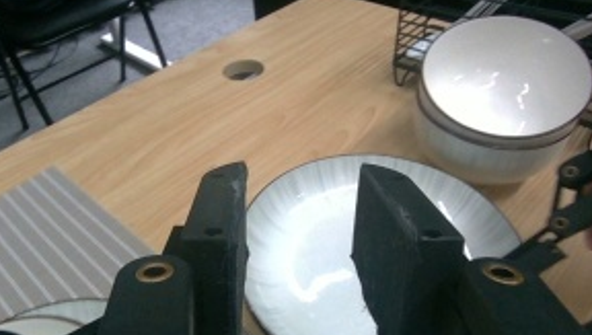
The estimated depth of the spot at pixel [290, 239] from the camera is 319 mm.
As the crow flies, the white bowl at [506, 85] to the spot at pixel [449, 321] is 305 mm.
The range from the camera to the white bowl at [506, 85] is 339 mm.
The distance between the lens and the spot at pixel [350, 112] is 465 mm.
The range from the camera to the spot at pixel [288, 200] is 332 mm.
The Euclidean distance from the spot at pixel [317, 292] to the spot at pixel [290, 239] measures 46 mm.
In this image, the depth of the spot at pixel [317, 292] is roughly 290 mm.
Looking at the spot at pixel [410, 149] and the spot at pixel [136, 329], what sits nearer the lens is the spot at pixel [136, 329].
